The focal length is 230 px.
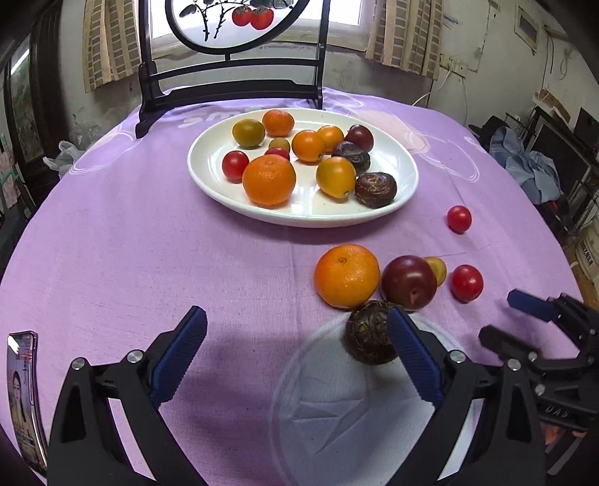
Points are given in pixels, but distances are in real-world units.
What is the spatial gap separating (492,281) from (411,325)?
0.173 m

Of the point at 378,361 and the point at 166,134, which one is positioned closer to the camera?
the point at 378,361

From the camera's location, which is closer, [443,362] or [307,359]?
[443,362]

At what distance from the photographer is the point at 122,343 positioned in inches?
4.71

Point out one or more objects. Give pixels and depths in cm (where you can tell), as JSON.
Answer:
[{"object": "black wooden stand", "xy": [228, 94], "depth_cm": 35.9}, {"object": "white plate", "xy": [210, 180]}, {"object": "brown wrinkled fruit", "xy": [368, 336], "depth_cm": 12.4}, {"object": "small yellow fruit", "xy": [437, 269]}, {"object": "dark plum", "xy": [408, 281], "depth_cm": 13.4}, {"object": "phone", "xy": [22, 396]}]

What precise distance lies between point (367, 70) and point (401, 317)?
1.107 meters

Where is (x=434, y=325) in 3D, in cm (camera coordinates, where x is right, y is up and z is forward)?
(10.6, -6.0, 14.6)

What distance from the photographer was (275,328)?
14.2 cm

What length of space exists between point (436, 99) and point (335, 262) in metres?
1.234

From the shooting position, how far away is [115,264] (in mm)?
158

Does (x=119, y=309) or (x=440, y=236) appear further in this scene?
(x=440, y=236)

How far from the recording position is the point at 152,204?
205 mm

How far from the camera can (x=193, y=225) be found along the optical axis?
19.2 cm

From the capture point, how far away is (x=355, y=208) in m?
0.207

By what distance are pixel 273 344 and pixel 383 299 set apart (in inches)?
3.27

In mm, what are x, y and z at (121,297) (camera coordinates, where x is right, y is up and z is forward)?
(-138, -40, 141)

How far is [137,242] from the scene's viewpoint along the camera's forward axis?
0.571 ft

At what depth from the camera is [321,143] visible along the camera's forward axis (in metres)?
0.236
